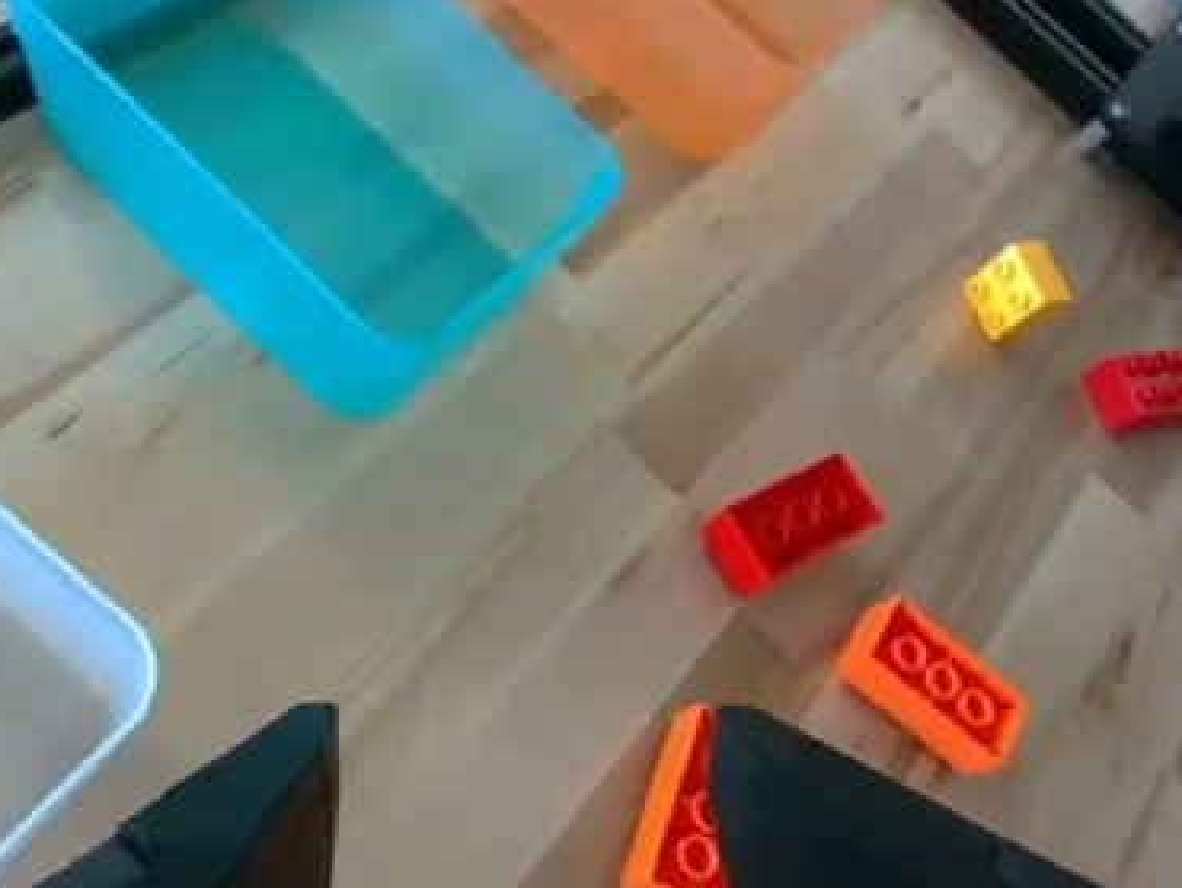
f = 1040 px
In standard image coordinates, is the x value of the teal bin @ <324, 138> less than half the image width?
Answer: yes
For someone facing the lens head-on, which arm, right or left, could reach the orange block @ <912, 669> without crossing their body?
Answer: left
